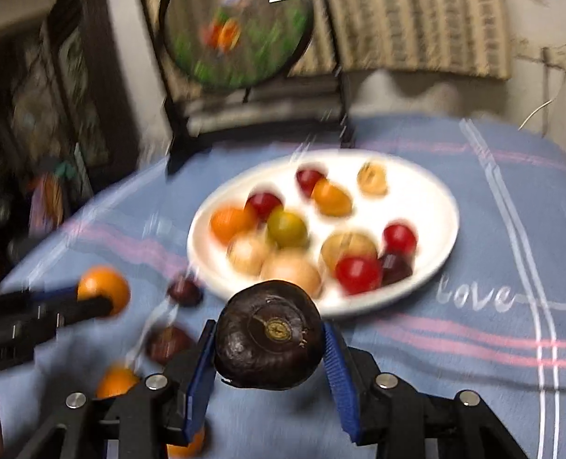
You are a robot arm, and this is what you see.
1. Who's closer to the camera, the spot at pixel [144, 75] or the spot at pixel [310, 20]?
spot at pixel [310, 20]
2. Hey, which is nearer the camera, the spot at pixel [350, 59] or the spot at pixel [188, 72]?
spot at pixel [188, 72]
3. How far does the spot at pixel [209, 349] lie from the point of view of this shot (millimeters)?
95
4. Check which of the spot at pixel [269, 156] and the spot at pixel [119, 383] is farther from the camera.
spot at pixel [269, 156]
5. Straight-line distance, the spot at pixel [209, 349] to the spot at pixel [310, 20] (millimeters)?
471
6. how far is the spot at pixel [350, 59] from the spot at pixel [119, 383] in real life
(Unit: millimeters)
1041
